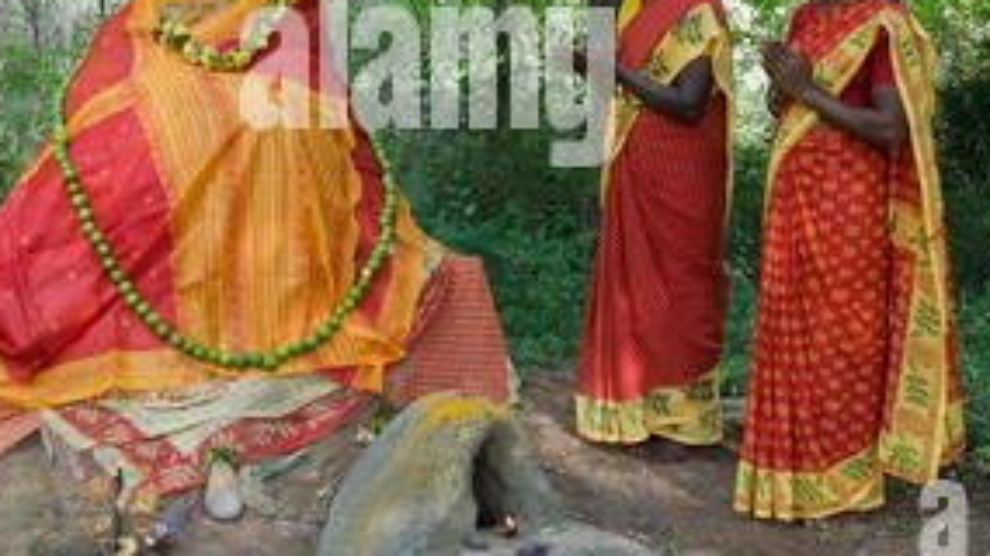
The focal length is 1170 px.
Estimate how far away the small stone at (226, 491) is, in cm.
342.0
